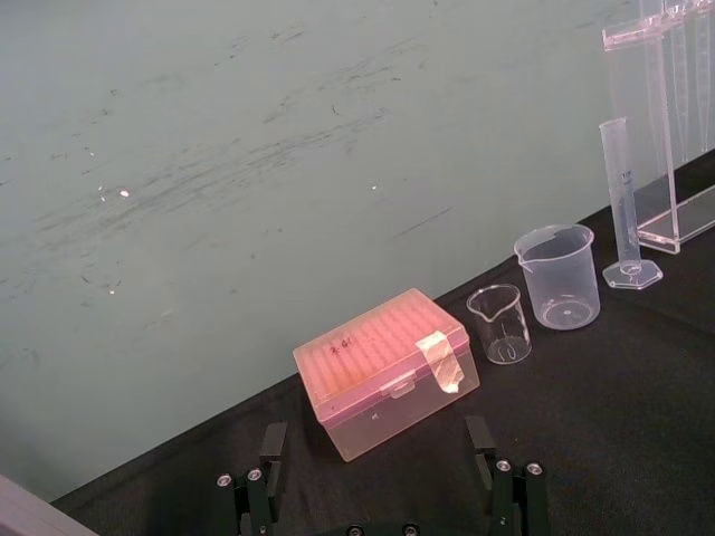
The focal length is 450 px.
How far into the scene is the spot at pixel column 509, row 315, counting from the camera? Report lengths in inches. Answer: 12.6 in.
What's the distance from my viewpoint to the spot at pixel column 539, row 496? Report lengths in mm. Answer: 127 mm.
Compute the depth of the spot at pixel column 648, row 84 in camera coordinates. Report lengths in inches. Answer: 12.3 in.
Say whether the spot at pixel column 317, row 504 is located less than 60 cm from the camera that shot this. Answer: Yes.
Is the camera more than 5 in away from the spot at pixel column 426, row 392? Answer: Yes.
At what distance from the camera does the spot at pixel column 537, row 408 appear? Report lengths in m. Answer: 0.288 m.
